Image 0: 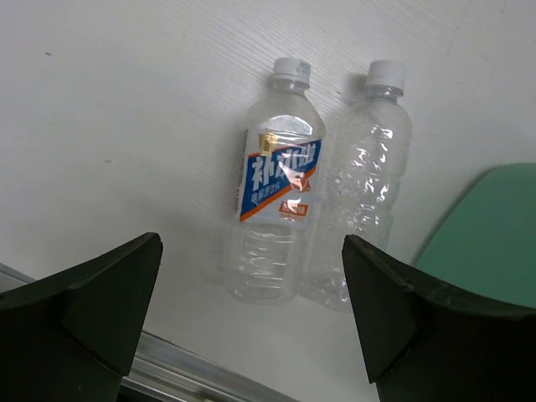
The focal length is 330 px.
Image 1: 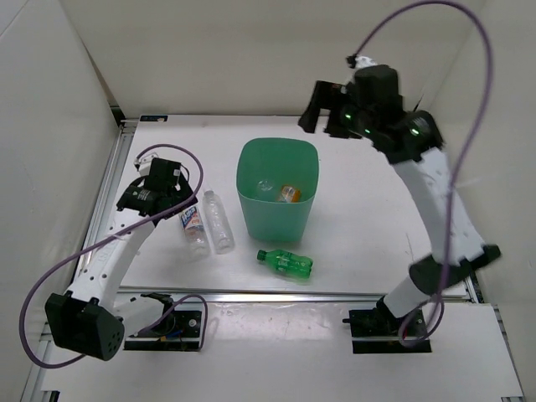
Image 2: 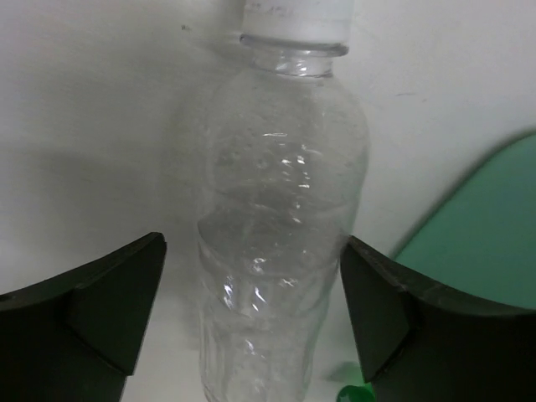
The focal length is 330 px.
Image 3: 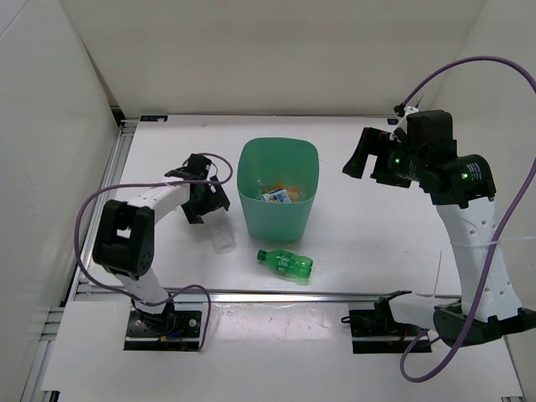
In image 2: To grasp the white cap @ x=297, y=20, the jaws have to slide right.
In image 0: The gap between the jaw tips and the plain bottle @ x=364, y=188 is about one hundred ninety-eight millimetres.
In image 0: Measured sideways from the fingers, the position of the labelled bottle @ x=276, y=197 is sixteen millimetres to the right.
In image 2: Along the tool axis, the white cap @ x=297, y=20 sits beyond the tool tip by forty-six millimetres.
